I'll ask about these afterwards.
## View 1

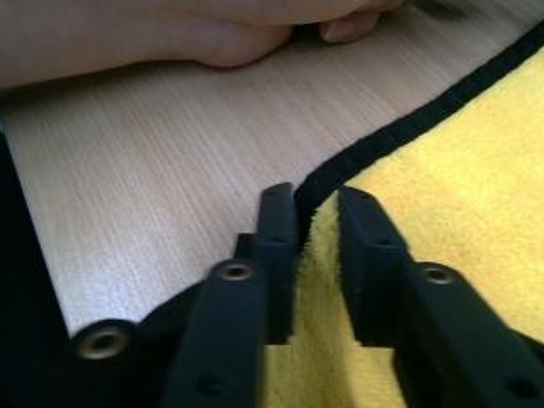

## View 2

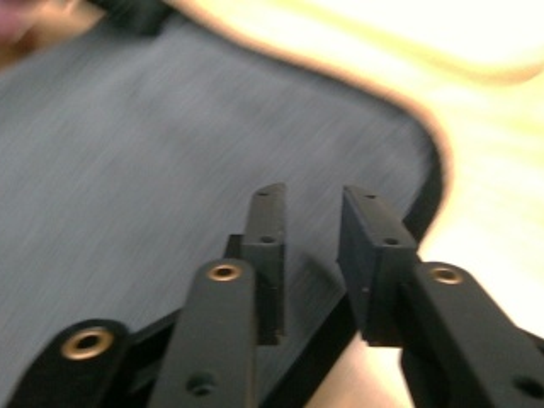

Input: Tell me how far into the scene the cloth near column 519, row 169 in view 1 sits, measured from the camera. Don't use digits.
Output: twelve centimetres
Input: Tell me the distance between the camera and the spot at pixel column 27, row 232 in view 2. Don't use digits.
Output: fifteen centimetres
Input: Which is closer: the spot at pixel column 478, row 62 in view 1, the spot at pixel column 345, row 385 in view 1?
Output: the spot at pixel column 345, row 385 in view 1
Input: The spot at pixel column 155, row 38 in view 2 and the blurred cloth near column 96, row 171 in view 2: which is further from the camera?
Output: the spot at pixel column 155, row 38 in view 2
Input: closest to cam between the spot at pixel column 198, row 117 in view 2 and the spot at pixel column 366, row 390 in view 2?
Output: the spot at pixel column 366, row 390 in view 2
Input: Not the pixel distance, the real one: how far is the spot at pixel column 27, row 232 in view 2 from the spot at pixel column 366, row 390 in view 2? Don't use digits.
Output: fourteen centimetres
